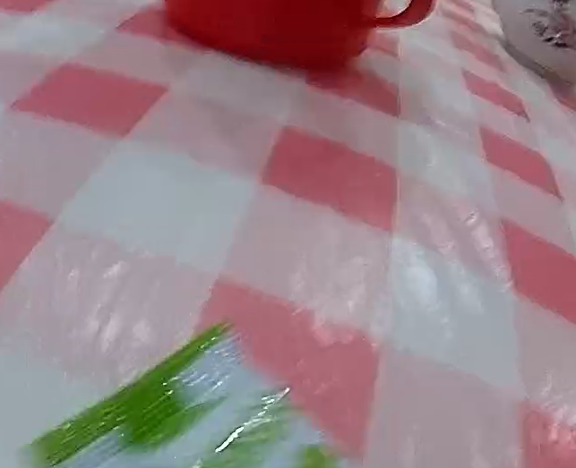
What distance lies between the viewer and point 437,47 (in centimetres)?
45.4

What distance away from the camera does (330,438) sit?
0.14 metres

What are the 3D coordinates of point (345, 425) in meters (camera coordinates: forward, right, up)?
(0.144, 0.017, -0.051)

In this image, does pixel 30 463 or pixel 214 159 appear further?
pixel 214 159

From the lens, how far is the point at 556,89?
0.51 metres

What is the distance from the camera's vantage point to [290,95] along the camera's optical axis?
285mm

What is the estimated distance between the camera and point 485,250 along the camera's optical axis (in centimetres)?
23.3

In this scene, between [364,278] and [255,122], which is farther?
[255,122]

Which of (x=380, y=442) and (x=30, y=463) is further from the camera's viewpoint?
(x=380, y=442)

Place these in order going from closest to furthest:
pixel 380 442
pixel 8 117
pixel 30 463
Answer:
1. pixel 30 463
2. pixel 380 442
3. pixel 8 117

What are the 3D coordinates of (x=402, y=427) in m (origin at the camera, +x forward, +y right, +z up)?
(0.150, 0.035, -0.053)

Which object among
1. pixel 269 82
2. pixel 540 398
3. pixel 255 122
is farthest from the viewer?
pixel 269 82

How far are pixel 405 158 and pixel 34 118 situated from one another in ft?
0.56

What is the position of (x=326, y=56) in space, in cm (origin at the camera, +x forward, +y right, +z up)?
(32.1, 2.7, 10.6)

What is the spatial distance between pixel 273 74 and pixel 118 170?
5.25 inches

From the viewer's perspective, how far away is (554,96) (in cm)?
48.7

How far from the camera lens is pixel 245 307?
0.17 meters

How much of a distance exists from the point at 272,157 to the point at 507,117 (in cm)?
22.7

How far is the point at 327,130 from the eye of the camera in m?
0.27

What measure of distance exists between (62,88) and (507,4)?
1.580 ft

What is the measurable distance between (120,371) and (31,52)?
0.20 meters

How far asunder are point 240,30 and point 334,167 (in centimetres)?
11.2

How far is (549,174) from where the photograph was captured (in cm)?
32.6
